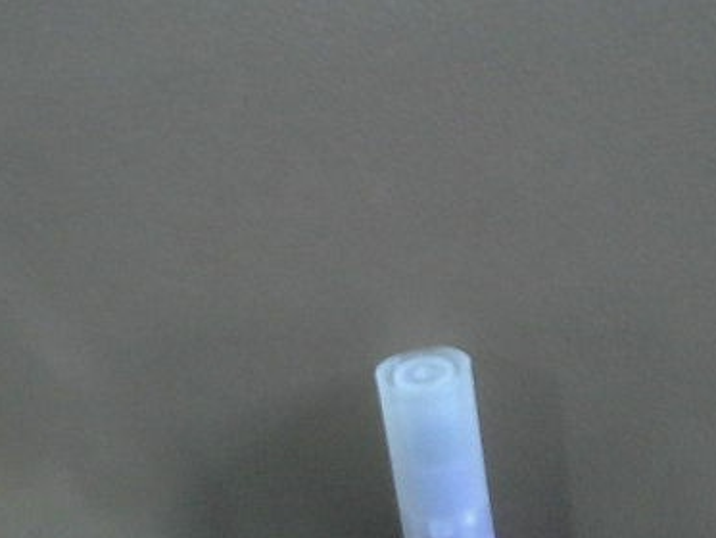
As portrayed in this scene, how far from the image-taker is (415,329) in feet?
0.490

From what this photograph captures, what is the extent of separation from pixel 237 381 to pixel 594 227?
0.215ft

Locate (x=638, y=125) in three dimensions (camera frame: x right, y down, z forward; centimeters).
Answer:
(4.3, -2.2, 13.4)

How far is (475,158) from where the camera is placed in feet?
0.452

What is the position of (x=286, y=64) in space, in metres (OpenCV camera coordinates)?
(-0.011, -0.032, 0.135)

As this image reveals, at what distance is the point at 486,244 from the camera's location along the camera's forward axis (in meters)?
0.143

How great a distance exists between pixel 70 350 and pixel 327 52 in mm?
69

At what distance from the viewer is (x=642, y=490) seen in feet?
0.514

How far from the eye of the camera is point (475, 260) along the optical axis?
14.4 cm

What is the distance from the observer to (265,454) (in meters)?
0.160

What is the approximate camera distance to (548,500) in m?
0.159

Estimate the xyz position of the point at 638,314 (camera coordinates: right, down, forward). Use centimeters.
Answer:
(4.6, 0.7, 14.5)

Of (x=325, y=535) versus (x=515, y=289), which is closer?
(x=515, y=289)

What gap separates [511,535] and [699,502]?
3.3 cm

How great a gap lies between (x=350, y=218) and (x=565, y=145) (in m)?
0.036

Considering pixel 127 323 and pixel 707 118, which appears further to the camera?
pixel 127 323

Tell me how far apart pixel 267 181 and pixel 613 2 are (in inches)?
2.34

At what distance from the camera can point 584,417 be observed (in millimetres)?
153

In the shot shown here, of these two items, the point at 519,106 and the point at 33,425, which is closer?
the point at 519,106

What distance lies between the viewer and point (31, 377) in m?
0.159

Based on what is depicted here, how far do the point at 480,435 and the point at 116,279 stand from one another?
68mm
